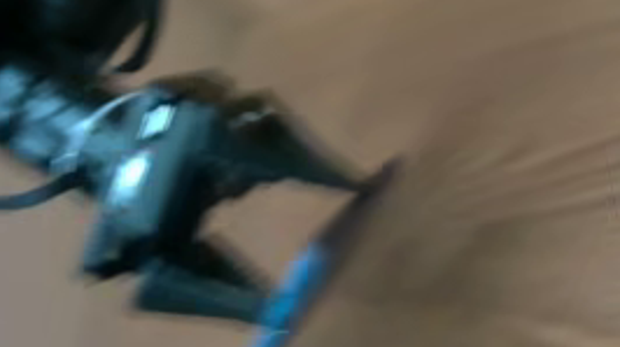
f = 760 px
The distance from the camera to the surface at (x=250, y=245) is 77.1 centimeters.
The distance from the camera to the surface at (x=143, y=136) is 35.3 centimeters.
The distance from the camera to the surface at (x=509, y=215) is 47.4 centimeters.
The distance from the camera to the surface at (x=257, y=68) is 101.0 centimeters.
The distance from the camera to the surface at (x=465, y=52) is 61.2 centimeters.
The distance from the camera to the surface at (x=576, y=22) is 51.0 centimeters.
